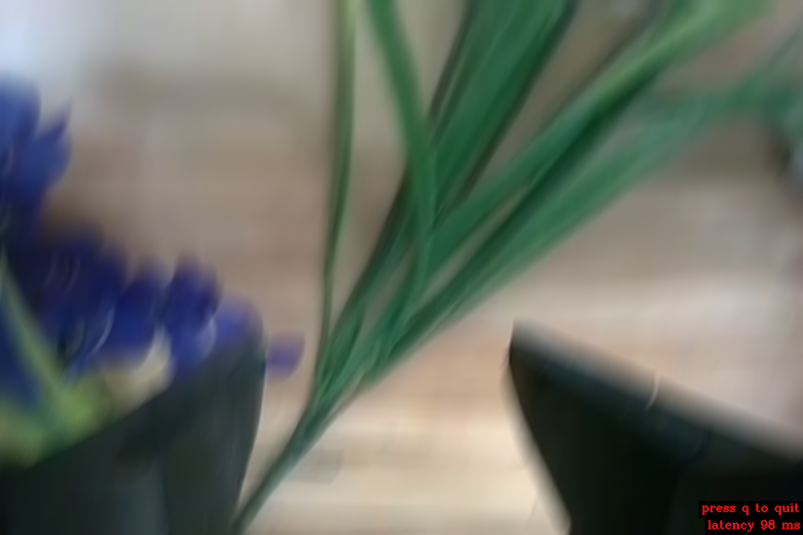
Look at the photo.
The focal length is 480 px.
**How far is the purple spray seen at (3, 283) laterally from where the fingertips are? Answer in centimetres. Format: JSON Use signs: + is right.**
{"right_cm": -9}

